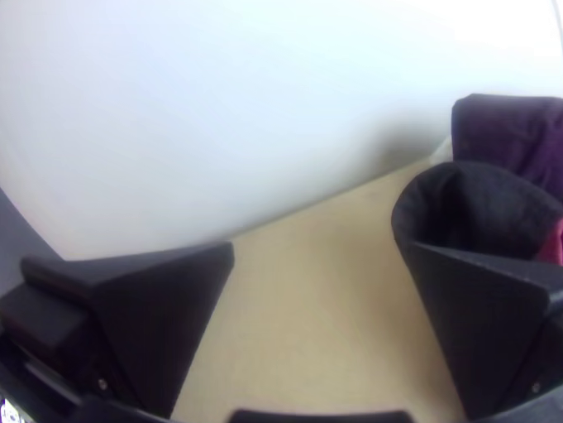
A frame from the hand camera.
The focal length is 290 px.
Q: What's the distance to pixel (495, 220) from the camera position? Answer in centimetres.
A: 18.3 cm
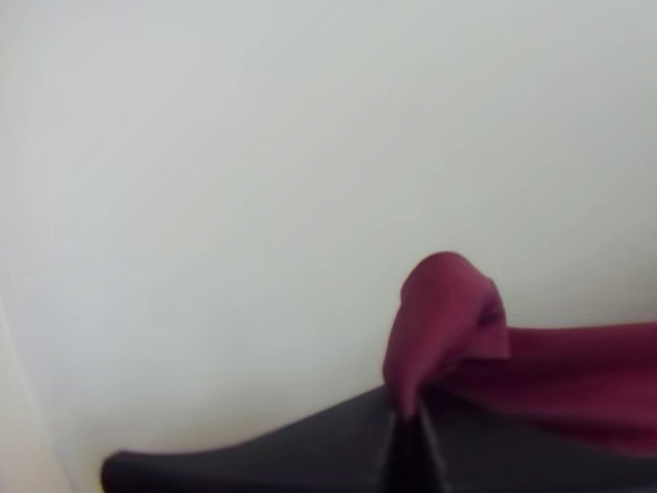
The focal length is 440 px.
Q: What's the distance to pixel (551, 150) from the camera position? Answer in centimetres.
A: 24.6 cm
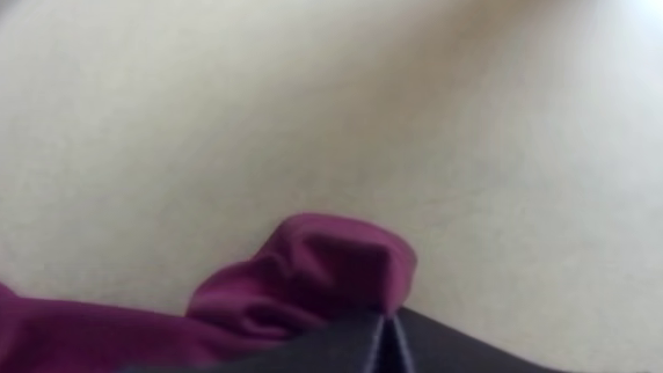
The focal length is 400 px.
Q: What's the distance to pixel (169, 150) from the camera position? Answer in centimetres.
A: 17.8 cm
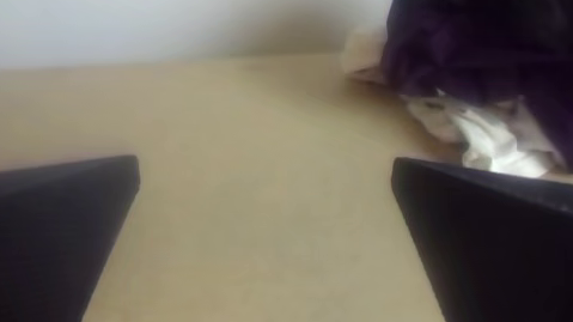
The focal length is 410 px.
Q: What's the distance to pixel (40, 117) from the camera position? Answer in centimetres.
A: 43.3 cm
